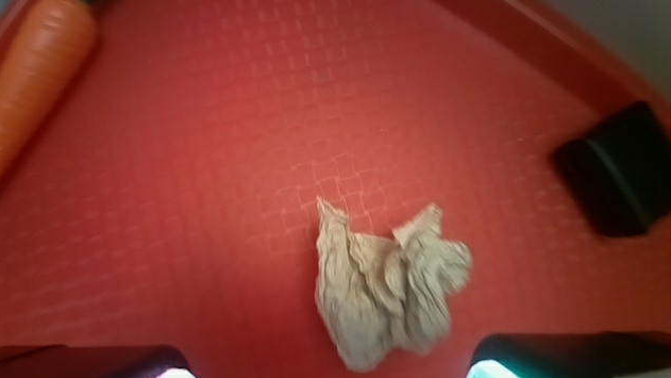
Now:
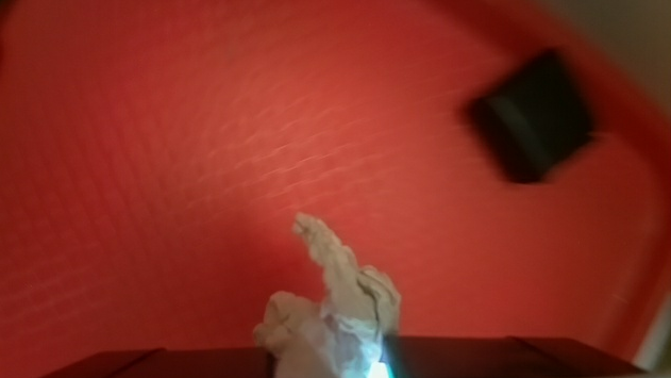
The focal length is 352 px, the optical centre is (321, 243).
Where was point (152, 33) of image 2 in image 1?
[255, 58]
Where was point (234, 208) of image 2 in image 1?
[311, 230]
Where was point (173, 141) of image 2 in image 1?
[260, 157]
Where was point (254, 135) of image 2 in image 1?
[340, 160]
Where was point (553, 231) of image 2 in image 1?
[642, 291]
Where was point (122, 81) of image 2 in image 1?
[221, 97]
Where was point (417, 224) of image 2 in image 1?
[500, 268]
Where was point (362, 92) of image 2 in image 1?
[449, 129]
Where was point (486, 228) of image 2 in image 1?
[573, 281]
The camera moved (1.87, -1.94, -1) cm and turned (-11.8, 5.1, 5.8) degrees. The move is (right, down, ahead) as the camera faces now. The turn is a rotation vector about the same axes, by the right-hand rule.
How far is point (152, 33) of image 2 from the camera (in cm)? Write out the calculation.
Match in image 1: (255, 58)
Lens distortion: too large to triangulate
Depth ~ 13.8 cm
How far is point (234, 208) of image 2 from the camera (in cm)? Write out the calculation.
Match in image 1: (311, 230)
Lens distortion: small
Corrected for the turn = (311, 230) rotated by (11.8, -5.1, -5.8) degrees = (274, 158)
Parallax in y = 158 - 208 = -50 px
Pixels from centre = 158 - 243 = -85 px
Depth = (focal length * move down - pixels from centre * move ahead) / parallax = (352 * (-1.94) - (-85) * (-1)) / (-50) = (-682.88 - 85) / (-50) = -767.88 / (-50) = 15.4 cm
